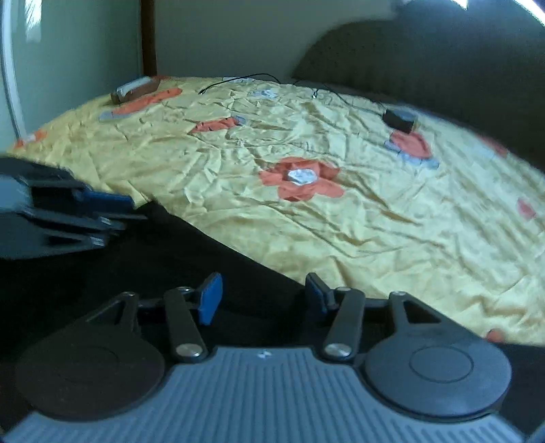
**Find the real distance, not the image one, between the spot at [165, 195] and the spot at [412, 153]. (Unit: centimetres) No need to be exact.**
Roughly 38 cm

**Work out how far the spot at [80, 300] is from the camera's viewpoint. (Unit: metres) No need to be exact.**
Roughly 0.13 m

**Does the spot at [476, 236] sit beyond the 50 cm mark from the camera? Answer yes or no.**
No

